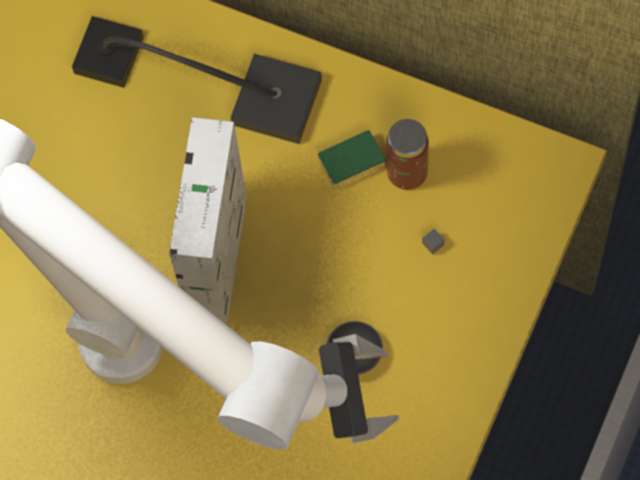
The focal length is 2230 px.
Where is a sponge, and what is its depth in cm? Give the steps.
Location: (351, 160)
Endpoints: (324, 172), (378, 147)
Size in the image = sqrt((378 - 324)^2 + (172 - 147)^2) = 60 px
Physical size: about 9.1 cm
Depth = focal length * physical size / size in the image = 2230 * 9.1 / 60 = 338.2 cm
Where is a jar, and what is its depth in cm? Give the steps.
Location: (407, 154)
Endpoints: (386, 154), (428, 154)
Size in the image = 428 - 386 = 42 px
Physical size: about 6.1 cm
Depth = focal length * physical size / size in the image = 2230 * 6.1 / 42 = 323.9 cm
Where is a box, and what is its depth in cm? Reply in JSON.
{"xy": [209, 215], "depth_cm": 304.4}
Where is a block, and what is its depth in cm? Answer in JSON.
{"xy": [433, 241], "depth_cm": 328.5}
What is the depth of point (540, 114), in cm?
359.8
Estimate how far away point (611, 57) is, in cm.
331.5
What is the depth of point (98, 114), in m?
3.41
